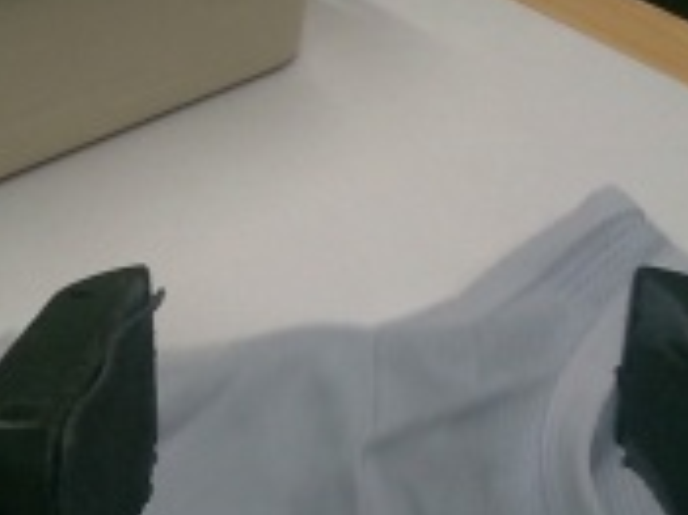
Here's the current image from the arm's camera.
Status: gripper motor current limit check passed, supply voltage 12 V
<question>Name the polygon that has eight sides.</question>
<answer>An octagon</answer>
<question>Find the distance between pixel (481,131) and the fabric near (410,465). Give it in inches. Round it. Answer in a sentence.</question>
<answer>In the real scene, pixel (481,131) and the fabric near (410,465) are separated by 6 inches, point to point.</answer>
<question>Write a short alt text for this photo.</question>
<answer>A light grey-blue garment lies on a white surface between two dark gripper fingers.</answer>
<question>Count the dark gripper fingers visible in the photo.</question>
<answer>There are two dark gripper fingers visible.</answer>
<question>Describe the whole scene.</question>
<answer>A piece of light grey-blue clothing with ribbed edges lies on a white surface, with a dark gripper finger on either side of the view. A beige box-like object sits at the upper left, and a strip of light wood-coloured edging crosses the upper right corner.</answer>
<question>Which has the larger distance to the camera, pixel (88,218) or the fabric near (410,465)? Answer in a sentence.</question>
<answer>Of pixel (88,218) and the fabric near (410,465), the more distant from the viewpoint is pixel (88,218).</answer>
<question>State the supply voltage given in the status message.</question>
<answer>12 V</answer>
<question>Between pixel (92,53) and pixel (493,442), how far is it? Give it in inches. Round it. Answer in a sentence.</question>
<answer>The real-world distance between pixel (493,442) and pixel (92,53) is approximately 7 inches.</answer>
